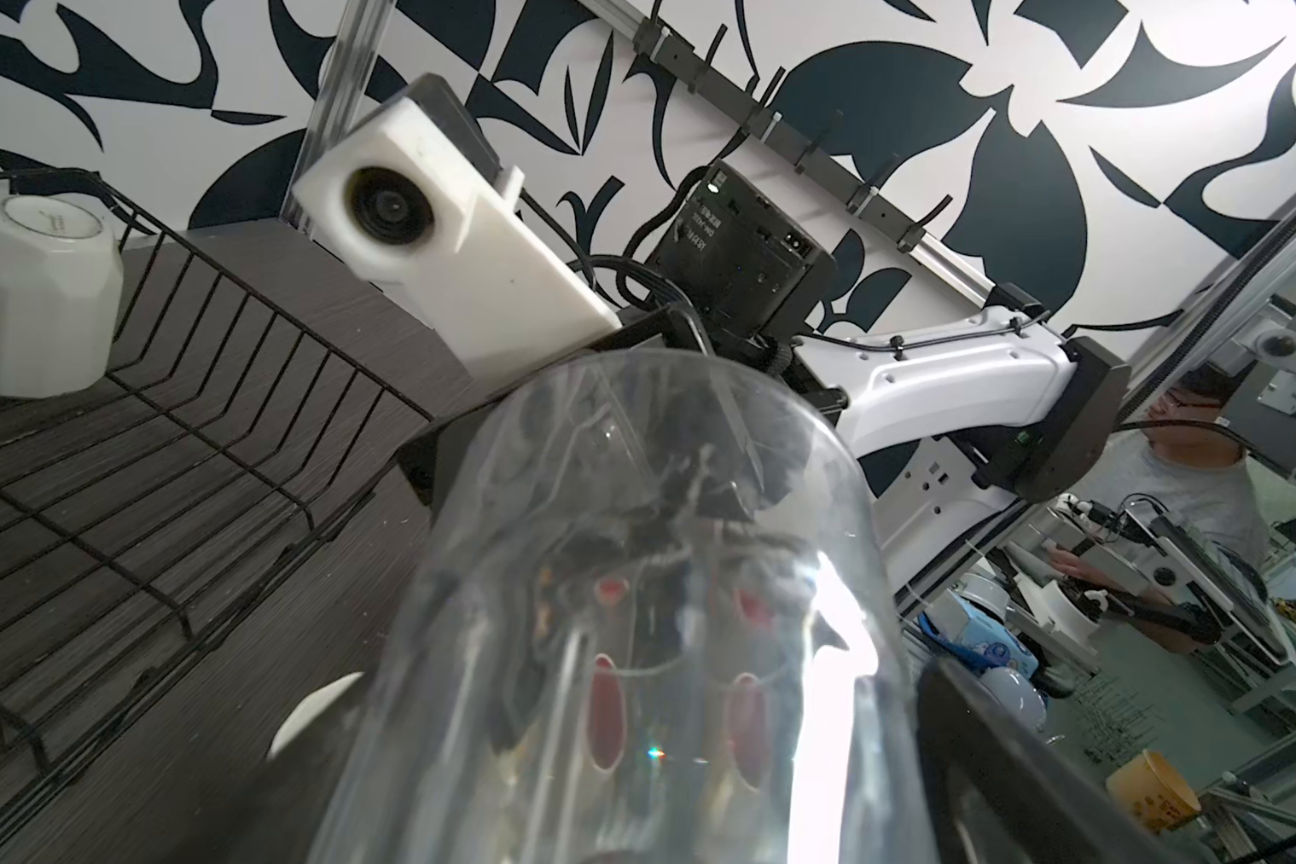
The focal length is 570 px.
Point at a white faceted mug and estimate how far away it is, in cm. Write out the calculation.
Pixel: (31, 297)
Edges: (15, 398), (50, 197)
Apparent size = sqrt((50 - 15)^2 + (398 - 197)^2) = 204 px
True size ≈ 12.8 cm
Distance = focal length * true size / apparent size = 570 * 12.8 / 204 = 35.8 cm
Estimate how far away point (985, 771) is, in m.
0.067
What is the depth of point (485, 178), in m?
0.153
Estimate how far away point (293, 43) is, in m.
0.668
